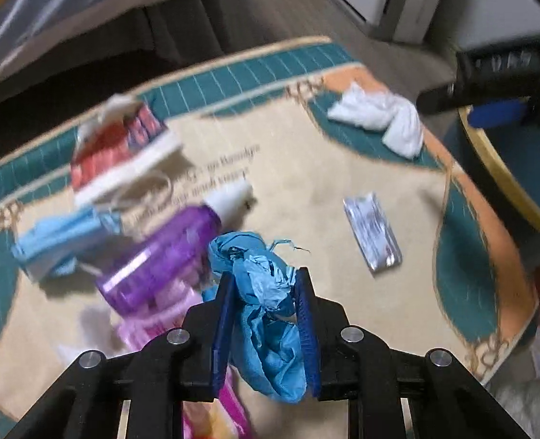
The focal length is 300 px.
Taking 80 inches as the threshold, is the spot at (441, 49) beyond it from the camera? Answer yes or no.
no

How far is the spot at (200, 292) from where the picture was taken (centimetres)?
18.9 centimetres

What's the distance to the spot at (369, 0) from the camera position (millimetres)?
677 millimetres

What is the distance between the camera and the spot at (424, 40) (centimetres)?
80.6 centimetres

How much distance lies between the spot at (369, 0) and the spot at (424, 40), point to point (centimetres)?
28.2 centimetres

